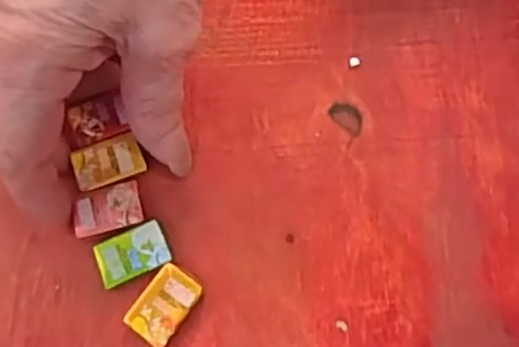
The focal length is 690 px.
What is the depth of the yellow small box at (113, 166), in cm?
25.4
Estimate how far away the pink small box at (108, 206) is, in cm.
24.9
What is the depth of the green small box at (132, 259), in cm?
24.8
